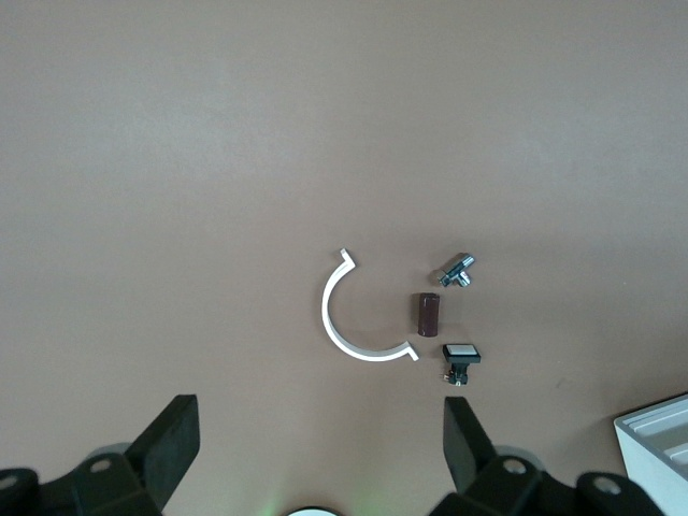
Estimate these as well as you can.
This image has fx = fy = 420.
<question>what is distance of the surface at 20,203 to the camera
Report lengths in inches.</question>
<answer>23.1in</answer>
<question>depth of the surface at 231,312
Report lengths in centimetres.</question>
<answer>62.8cm</answer>
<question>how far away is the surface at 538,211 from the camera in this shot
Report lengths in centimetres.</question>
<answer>61.2cm</answer>
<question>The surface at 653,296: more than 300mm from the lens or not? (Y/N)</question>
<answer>Y</answer>
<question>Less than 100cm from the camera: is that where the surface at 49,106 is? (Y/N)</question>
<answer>Y</answer>
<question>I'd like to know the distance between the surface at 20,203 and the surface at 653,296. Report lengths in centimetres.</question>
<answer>95.3cm</answer>
